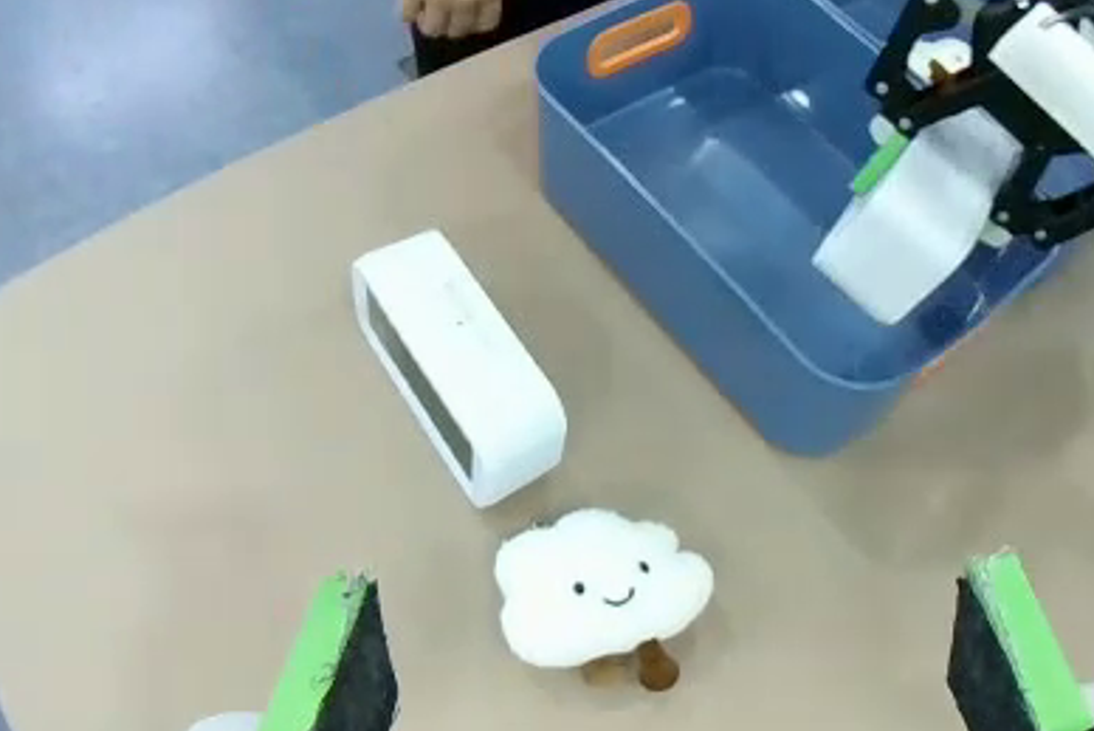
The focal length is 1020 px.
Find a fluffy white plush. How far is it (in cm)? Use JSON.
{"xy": [596, 585], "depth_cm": 45.0}
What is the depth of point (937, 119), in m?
0.437
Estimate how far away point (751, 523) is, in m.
0.529
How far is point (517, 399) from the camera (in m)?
0.468
